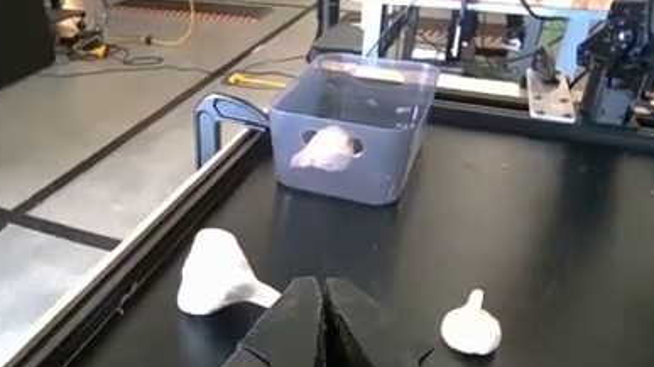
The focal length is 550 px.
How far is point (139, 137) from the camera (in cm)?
265.0
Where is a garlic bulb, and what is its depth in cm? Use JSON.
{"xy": [468, 323], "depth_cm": 34.8}
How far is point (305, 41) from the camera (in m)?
3.994
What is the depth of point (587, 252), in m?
0.445
